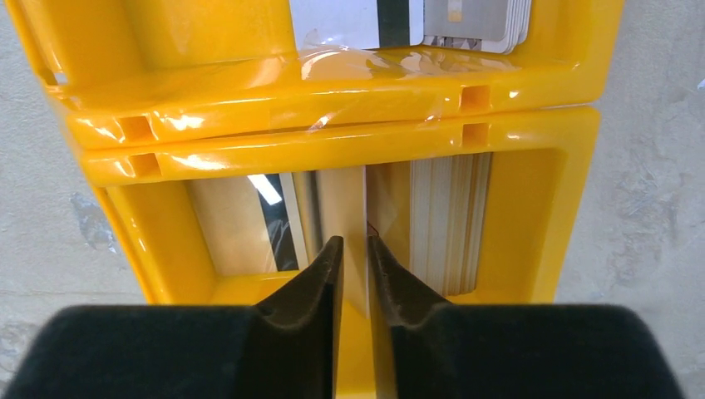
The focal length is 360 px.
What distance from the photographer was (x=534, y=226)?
11.5 cm

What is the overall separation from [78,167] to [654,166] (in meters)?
0.301

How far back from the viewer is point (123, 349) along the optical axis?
0.104 ft

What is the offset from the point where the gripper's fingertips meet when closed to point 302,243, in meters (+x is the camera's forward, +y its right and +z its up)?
(0.052, -0.030, -0.006)

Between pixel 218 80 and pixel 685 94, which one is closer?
pixel 218 80

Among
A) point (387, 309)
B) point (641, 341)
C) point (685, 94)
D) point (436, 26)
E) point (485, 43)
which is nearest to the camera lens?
point (641, 341)

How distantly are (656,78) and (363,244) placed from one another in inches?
6.34

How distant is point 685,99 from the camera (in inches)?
6.92

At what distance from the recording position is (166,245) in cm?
16.7

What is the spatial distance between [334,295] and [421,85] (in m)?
0.058

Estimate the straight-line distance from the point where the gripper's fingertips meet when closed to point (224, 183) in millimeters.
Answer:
79

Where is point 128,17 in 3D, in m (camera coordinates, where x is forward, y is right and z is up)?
(0.143, -0.093, 0.075)

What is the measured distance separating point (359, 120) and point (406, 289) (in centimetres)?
4.4

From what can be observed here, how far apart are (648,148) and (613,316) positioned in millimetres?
205

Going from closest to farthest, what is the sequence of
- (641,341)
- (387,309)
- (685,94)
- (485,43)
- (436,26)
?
(641,341) < (387,309) < (485,43) < (436,26) < (685,94)

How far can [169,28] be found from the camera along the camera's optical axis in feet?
0.484

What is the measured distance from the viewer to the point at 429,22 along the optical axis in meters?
0.142

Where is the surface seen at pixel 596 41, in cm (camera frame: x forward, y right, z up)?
(8.7, 5.8, 4.0)

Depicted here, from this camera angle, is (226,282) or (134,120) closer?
(134,120)

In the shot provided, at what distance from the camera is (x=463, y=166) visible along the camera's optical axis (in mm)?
156

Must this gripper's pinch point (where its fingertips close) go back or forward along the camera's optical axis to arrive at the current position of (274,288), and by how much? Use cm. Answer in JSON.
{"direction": "forward", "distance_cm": 5.3}

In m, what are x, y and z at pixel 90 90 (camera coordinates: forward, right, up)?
(0.119, -0.090, 0.039)

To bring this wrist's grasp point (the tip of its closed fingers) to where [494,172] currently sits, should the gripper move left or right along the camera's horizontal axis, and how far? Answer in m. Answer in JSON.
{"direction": "right", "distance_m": 0.056}

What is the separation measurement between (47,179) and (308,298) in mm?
180

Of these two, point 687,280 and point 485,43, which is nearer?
point 485,43

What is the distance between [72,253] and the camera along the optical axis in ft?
0.665

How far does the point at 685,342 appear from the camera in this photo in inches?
10.36
